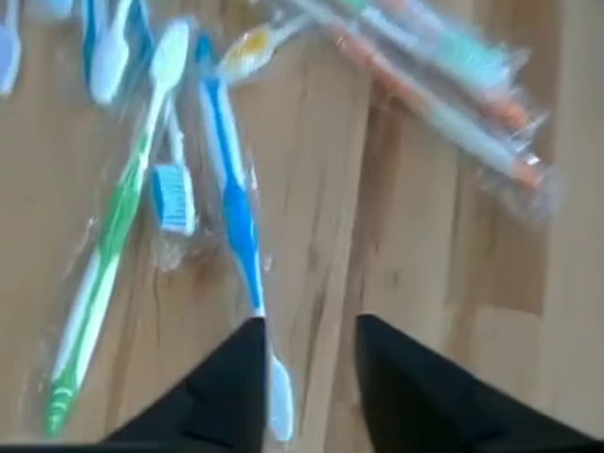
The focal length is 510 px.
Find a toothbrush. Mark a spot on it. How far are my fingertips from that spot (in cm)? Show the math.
Where the fingertips would meet: at (319, 332), depth ≈ 10.9 cm
Toothbrush: at (89, 308), depth ≈ 21.8 cm
Forward = object depth - fingertip depth = 21.8 - 10.9 = 10.9 cm
Right of the fingertips ≈ -8.9 cm
Down from the fingertips ≈ 0.8 cm
Total distance = √(forward² + right² + down²) = √(10.9² + (-8.9)² + 0.8²) = 14.1 cm
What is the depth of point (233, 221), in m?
0.22
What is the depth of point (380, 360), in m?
0.09
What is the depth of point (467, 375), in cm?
7.5
